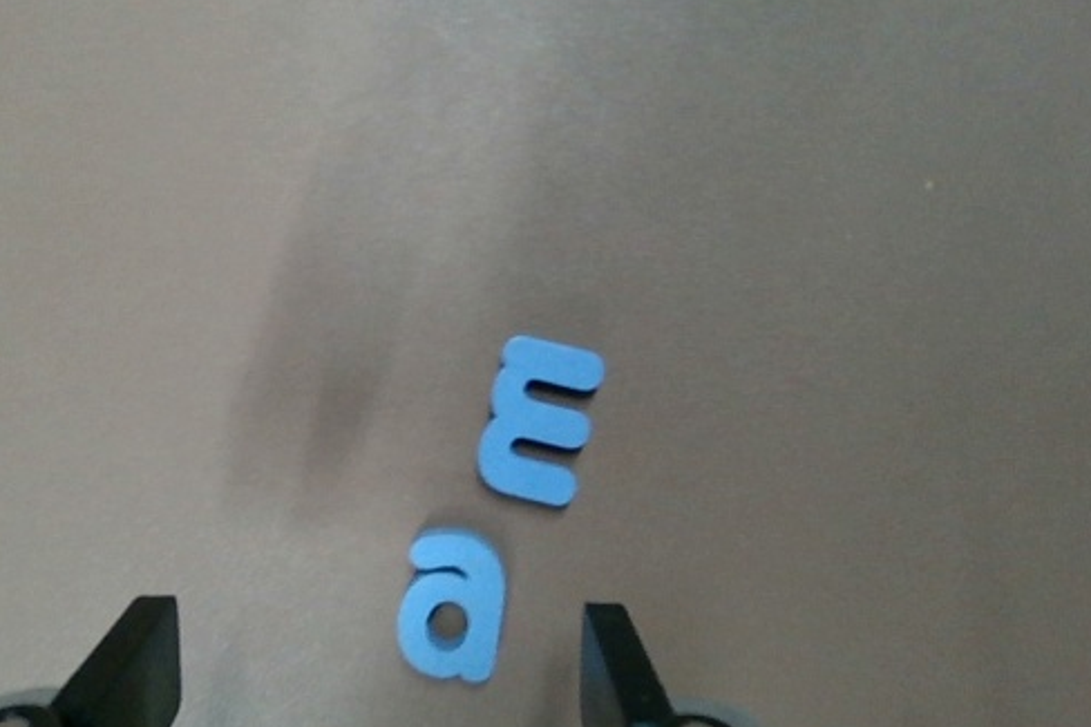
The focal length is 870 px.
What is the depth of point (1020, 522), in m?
0.203
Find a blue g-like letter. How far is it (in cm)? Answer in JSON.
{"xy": [459, 567], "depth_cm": 20.1}
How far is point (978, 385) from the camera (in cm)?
20.5
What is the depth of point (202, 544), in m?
0.209
